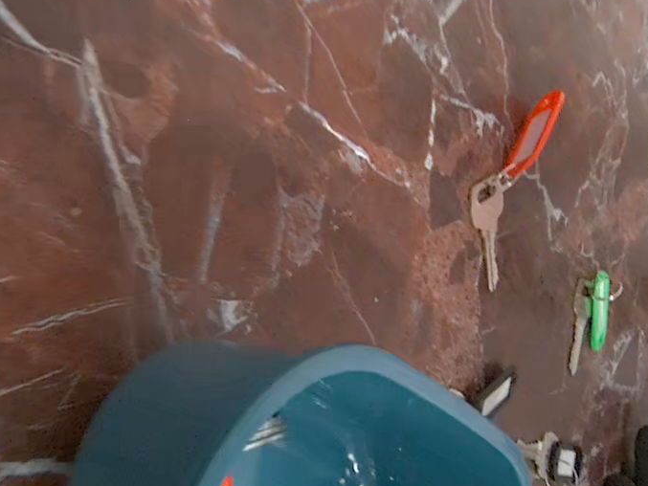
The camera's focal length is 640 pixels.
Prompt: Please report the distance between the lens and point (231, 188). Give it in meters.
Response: 0.206 m

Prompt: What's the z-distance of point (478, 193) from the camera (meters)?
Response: 0.318 m

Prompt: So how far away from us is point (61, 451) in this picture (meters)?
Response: 0.168 m

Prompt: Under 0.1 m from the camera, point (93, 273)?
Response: No

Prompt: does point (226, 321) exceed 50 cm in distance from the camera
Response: No

